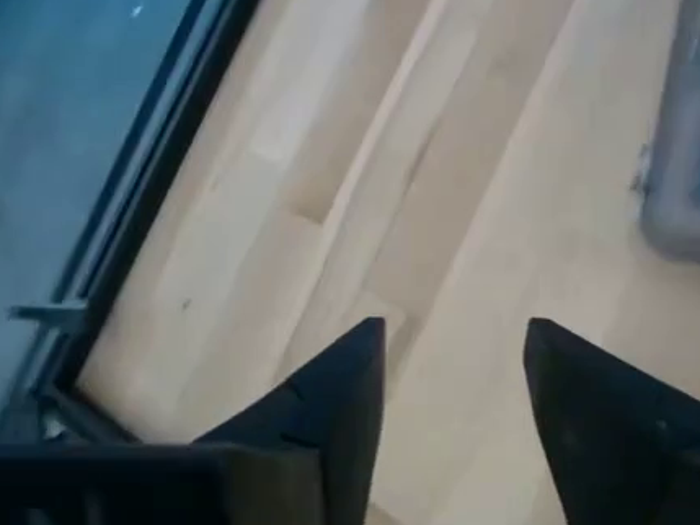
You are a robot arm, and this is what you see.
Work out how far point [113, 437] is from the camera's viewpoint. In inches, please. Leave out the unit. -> 15.1
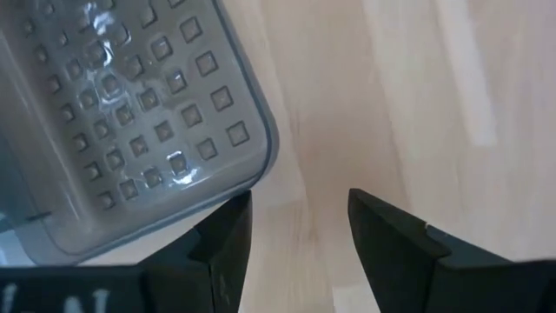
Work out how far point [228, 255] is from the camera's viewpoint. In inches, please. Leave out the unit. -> 2.9
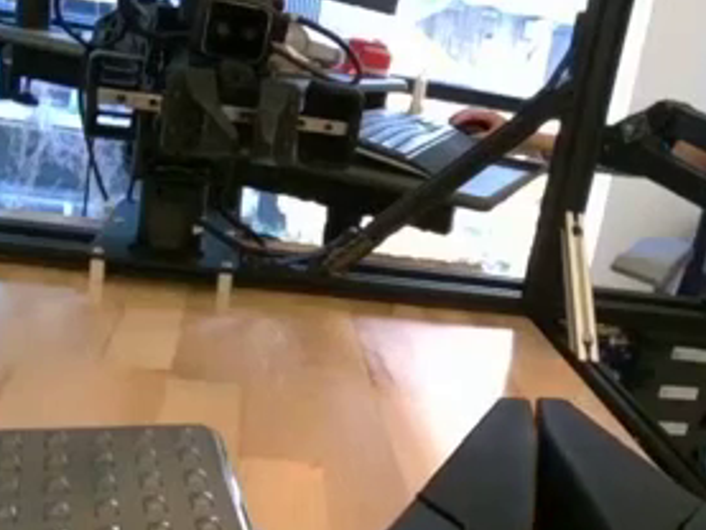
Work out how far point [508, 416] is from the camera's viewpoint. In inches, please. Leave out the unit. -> 3.7
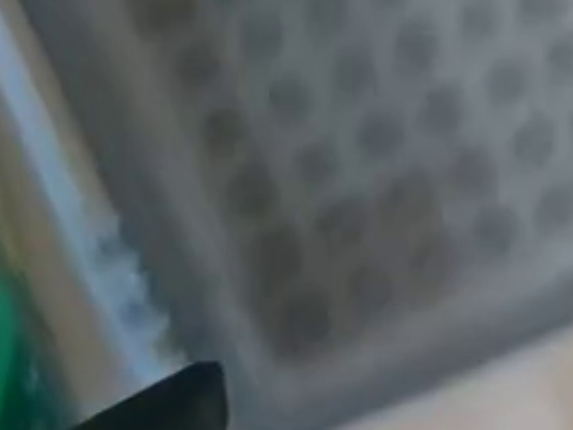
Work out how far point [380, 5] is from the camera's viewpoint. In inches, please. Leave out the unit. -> 6.5
